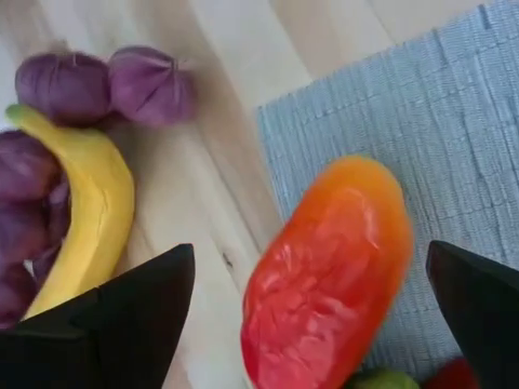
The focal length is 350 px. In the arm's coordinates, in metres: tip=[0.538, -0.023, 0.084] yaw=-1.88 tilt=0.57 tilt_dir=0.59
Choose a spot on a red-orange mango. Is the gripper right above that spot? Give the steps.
Red-orange mango: at (328, 275)
Where the gripper would land: (343, 245)
Gap right in the picture: about -0.006 m
Gap up in the picture: about -0.013 m
Picture right, in the arm's axes = (cos(yaw), sin(yaw)) = (cos(-1.88), sin(-1.88)) = (-0.304, -0.953)
Picture up, in the arm's axes = (-sin(yaw), cos(yaw)) = (0.953, -0.304)
Move = gap right * picture right + gap up * picture up = -0.006 * (-0.304, -0.953) + (-0.013) * (0.953, -0.304) = (-0.011, 0.010) m
Target = tip + move = (0.538, -0.023) + (-0.011, 0.010) = (0.527, -0.013) m
Distance to move = sqrt((-0.011)^2 + 0.010^2) = 0.015 m
Lined up (within 0.02 m)? 0.015 < 0.02, so yes
